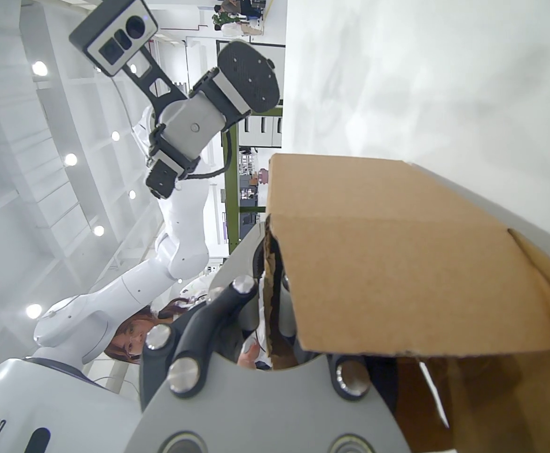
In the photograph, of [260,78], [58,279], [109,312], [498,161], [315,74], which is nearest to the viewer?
[498,161]

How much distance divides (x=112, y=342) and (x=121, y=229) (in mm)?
5392

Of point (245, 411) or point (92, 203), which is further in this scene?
point (92, 203)

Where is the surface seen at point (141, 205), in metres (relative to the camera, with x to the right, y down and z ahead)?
(-3.476, -0.545, 5.794)

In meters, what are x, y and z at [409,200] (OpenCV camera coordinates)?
(0.055, -0.011, 0.088)

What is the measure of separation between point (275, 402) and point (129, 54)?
265 mm

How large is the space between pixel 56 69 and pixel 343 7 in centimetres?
552.9

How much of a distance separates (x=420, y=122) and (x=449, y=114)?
2.0 centimetres

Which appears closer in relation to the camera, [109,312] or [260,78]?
[260,78]

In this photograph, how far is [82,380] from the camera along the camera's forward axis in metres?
0.364

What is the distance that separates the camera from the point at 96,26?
6.14 inches

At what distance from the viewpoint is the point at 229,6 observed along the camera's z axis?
3486 mm

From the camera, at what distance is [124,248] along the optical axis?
5369 millimetres

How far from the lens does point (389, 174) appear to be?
11.1cm

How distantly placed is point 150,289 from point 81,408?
23.8 cm

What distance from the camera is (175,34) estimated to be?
4854mm

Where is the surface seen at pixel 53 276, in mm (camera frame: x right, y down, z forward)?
(-3919, 894, 3816)

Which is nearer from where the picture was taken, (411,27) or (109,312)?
(411,27)

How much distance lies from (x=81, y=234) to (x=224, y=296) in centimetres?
567.6

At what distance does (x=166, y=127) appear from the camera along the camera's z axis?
0.655ft

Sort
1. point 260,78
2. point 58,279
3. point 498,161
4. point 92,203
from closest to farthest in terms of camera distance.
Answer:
point 498,161, point 260,78, point 58,279, point 92,203

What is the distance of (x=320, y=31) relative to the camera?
0.802ft

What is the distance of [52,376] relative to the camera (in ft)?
1.114
